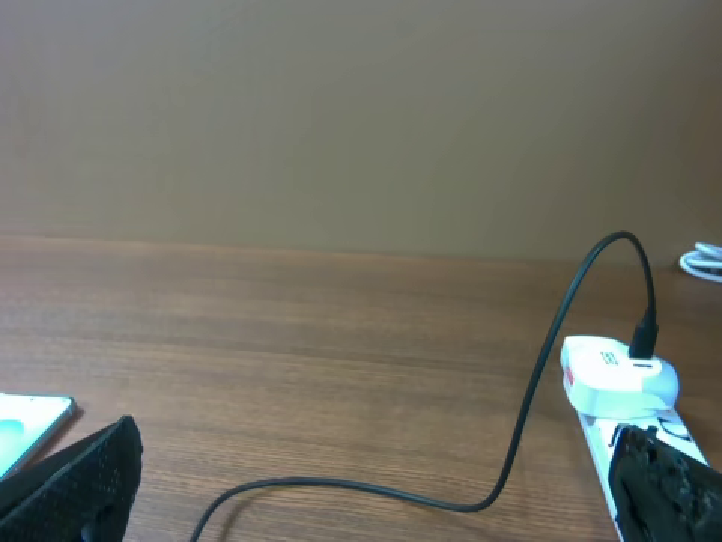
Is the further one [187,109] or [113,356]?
[187,109]

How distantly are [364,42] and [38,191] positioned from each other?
0.487m

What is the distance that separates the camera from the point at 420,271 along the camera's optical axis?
23.56 inches

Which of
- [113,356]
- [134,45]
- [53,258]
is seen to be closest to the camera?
[113,356]

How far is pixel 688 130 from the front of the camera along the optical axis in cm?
53.8

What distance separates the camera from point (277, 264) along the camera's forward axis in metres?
0.621

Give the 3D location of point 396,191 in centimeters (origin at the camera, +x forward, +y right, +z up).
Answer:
(61.3, 4.5, 9.9)

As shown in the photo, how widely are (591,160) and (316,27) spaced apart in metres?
0.352

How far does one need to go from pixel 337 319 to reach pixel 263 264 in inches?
6.58

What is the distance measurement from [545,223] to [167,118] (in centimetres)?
48.8

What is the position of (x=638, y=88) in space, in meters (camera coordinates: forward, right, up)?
(0.526, 0.308, 0.203)

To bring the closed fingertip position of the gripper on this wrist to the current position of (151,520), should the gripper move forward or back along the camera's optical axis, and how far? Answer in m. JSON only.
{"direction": "forward", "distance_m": 0.197}

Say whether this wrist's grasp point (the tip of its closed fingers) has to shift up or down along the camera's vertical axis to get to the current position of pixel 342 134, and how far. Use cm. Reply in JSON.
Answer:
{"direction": "up", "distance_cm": 19.9}

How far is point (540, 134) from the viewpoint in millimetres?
561

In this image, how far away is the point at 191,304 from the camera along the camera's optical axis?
526 millimetres

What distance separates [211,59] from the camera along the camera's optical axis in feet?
1.872

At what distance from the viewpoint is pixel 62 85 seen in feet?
1.993

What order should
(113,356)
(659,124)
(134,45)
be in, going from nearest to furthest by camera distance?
(113,356) → (659,124) → (134,45)

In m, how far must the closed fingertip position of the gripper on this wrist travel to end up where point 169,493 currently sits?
0.269

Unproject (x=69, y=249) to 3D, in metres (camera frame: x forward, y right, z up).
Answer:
(0.661, -0.388, 0.029)

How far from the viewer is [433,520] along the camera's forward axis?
0.290 metres

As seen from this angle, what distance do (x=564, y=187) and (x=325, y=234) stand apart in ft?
1.005

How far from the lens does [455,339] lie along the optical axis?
0.467 m

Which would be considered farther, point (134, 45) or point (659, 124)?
point (134, 45)

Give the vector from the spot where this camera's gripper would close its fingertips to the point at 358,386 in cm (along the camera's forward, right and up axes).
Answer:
(30.9, -0.4, -6.0)

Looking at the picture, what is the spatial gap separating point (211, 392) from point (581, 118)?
485 millimetres

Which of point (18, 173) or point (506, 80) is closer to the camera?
point (506, 80)
